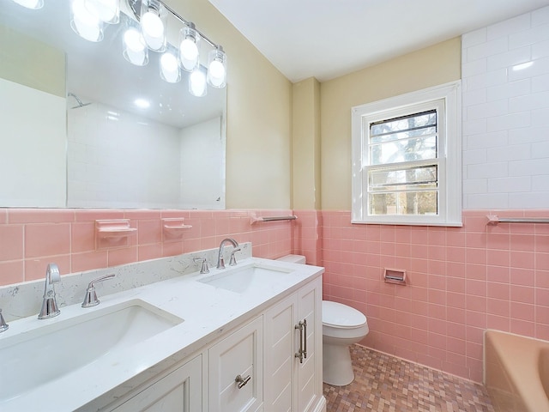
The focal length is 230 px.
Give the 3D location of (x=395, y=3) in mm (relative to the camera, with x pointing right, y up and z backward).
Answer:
(747, 1252, -1396)

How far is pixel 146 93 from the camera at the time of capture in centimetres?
111

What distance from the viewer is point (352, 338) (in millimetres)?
1516

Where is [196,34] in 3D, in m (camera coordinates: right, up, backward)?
(-0.41, 0.91, -1.20)

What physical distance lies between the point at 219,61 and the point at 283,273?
1311 millimetres

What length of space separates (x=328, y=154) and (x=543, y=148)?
141cm

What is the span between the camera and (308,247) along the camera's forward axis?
2.11 m

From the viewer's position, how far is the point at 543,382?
128 centimetres

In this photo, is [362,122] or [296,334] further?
[362,122]

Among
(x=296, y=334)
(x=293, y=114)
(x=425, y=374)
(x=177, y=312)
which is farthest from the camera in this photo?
(x=293, y=114)

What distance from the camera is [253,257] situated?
5.17 ft

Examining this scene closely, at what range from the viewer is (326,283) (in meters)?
2.18

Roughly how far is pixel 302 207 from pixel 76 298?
5.62ft

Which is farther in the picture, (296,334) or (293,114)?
(293,114)

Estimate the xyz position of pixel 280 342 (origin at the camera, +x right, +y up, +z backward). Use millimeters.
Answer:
(27, -584, -960)

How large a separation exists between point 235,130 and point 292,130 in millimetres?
836

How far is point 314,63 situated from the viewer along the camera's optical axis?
196 cm

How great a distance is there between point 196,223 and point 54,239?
58cm

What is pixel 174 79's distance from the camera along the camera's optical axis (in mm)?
1215

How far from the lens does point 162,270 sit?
1.07 metres

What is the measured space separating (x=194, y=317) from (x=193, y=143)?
3.16ft

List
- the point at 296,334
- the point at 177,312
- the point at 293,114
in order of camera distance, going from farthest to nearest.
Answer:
the point at 293,114
the point at 296,334
the point at 177,312

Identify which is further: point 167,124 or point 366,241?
point 366,241
